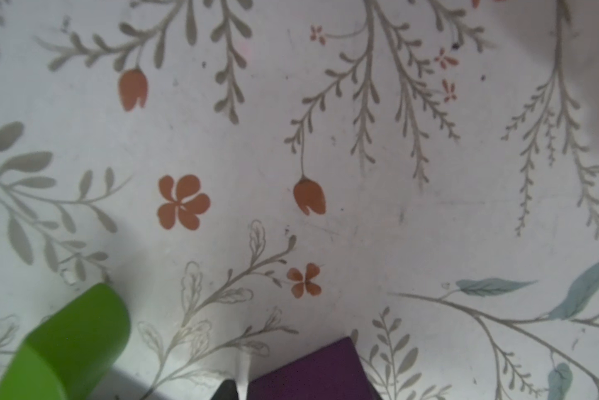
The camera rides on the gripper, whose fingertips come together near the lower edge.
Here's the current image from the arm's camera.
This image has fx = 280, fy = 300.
How far are the pincers' tips from the lime-green half-round block at (54,376)? Tell me briefly. Answer: 6.8 cm in a straight line.
